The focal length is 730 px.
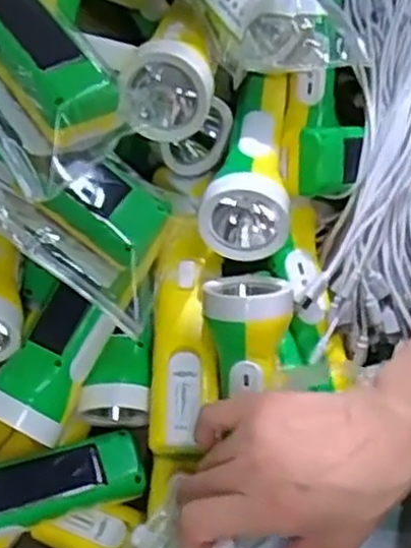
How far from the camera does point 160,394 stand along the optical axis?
16.92 inches

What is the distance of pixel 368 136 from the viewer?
1.540 ft

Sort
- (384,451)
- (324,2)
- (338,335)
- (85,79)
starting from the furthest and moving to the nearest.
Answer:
(338,335) → (324,2) → (85,79) → (384,451)

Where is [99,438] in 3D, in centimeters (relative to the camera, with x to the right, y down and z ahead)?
(-6.6, 10.3, 44.3)

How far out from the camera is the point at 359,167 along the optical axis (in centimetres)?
46.8

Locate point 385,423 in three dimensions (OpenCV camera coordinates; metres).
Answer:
(0.086, 0.072, 0.344)

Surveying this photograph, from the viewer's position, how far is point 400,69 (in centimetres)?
47.8

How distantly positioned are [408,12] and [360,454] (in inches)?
12.25

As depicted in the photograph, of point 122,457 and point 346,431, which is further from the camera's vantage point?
point 122,457

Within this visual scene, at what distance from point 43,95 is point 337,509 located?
0.250 meters

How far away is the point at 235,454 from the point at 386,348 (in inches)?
6.61

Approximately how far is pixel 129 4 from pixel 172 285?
0.206m

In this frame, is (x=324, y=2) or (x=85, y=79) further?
(x=324, y=2)

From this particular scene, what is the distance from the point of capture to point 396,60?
485 mm

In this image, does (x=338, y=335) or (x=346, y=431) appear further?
(x=338, y=335)

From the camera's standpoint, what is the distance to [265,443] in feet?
1.145

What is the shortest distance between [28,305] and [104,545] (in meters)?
0.163

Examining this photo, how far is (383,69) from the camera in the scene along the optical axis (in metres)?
0.487

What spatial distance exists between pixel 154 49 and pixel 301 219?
147 millimetres

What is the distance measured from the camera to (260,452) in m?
0.347

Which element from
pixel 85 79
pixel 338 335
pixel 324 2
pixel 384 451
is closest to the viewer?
pixel 384 451

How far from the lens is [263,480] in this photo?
337 millimetres

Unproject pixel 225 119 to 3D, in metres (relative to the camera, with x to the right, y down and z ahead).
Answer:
(0.012, -0.097, 0.471)
